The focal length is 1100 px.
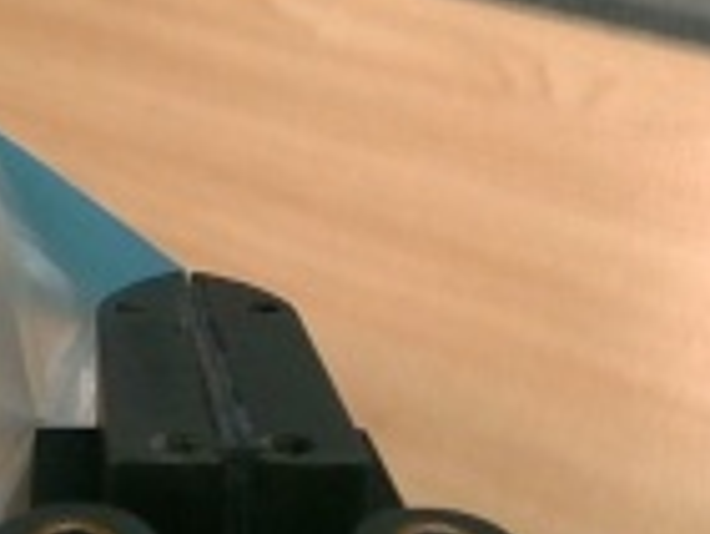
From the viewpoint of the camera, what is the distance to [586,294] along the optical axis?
31.0 cm

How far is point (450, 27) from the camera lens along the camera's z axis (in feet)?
1.32

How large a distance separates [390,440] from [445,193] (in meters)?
0.10

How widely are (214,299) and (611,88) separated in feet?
0.93

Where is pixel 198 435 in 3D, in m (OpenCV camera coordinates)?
(-0.012, 0.013, 0.082)

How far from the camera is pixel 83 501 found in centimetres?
8.3

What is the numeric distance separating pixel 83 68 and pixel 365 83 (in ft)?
0.31

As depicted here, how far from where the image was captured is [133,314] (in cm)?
11.3

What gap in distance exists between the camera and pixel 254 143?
347 mm

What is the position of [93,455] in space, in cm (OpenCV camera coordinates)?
(-2.1, 1.5, 8.6)

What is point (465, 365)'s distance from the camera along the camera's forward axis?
0.944 feet

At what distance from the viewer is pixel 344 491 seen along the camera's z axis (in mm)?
81

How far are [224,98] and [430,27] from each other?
0.08m

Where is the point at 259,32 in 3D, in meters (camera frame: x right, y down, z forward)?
(-0.035, -0.083, 0.394)

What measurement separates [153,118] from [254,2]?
79 millimetres

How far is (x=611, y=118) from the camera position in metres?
0.37

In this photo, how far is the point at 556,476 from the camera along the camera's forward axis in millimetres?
266

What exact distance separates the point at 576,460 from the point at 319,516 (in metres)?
0.20
